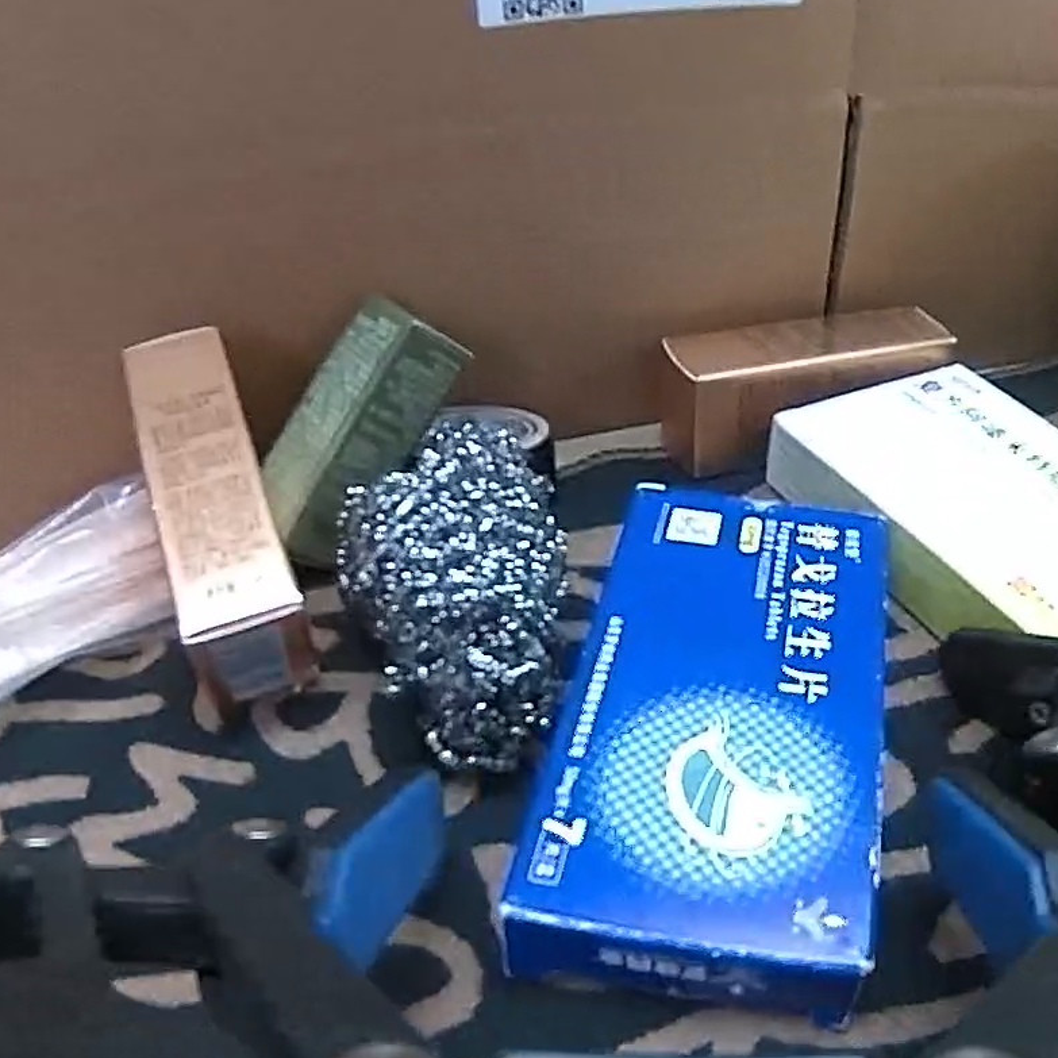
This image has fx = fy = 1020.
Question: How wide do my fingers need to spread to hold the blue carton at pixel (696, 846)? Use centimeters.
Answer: 5.4

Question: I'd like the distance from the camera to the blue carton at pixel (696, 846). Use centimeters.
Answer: 15.2

